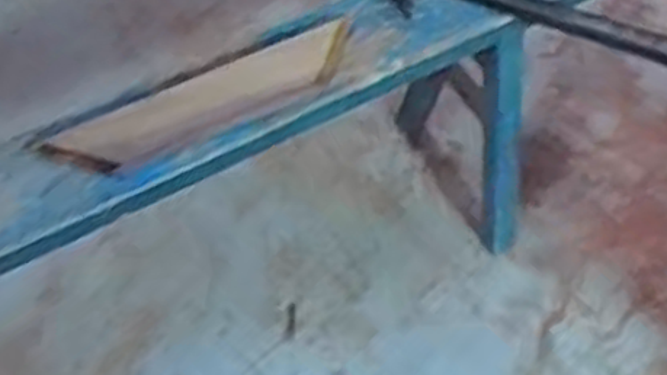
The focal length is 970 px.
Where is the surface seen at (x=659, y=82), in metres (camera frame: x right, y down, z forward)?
(0.590, -0.192, 1.764)

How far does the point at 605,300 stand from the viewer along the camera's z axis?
5.105 feet

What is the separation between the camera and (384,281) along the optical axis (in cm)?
156.5

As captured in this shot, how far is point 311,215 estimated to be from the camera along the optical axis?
1.601 meters

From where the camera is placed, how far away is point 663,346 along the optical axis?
4.919 feet

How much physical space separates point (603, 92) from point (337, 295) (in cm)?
63.4

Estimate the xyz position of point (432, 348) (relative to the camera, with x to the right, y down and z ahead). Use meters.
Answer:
(0.153, 0.248, 1.521)

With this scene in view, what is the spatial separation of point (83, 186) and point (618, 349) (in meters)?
0.869

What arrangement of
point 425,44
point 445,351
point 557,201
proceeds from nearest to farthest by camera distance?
point 425,44 < point 445,351 < point 557,201

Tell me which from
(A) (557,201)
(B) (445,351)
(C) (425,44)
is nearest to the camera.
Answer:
(C) (425,44)

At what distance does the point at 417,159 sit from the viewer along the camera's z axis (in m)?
1.716

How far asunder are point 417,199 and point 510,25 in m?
0.500

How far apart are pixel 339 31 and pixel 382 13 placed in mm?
61

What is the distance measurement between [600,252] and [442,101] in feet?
1.183

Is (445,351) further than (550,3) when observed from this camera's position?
Yes

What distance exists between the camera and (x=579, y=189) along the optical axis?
1684 mm

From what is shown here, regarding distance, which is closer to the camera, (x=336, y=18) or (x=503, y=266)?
(x=336, y=18)

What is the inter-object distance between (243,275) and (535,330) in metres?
0.470

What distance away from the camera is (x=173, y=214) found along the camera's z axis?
1.593 metres

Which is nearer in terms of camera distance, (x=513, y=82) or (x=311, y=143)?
(x=513, y=82)

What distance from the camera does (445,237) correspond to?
63.47 inches

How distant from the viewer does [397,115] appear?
1704 mm

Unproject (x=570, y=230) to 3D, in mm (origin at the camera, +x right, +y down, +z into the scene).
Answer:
(397, 71, 1642)
